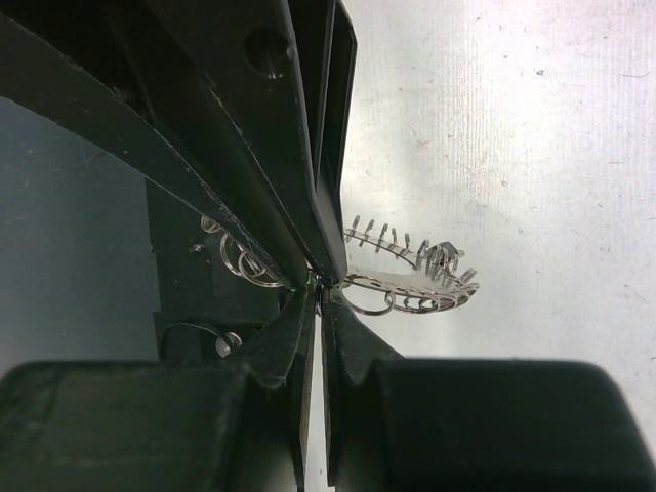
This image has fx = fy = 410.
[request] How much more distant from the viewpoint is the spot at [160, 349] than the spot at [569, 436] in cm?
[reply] Close to 41.0 cm.
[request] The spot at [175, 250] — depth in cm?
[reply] About 42.4 cm from the camera.
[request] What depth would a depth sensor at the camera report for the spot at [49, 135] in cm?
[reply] Somewhere near 44.5 cm.
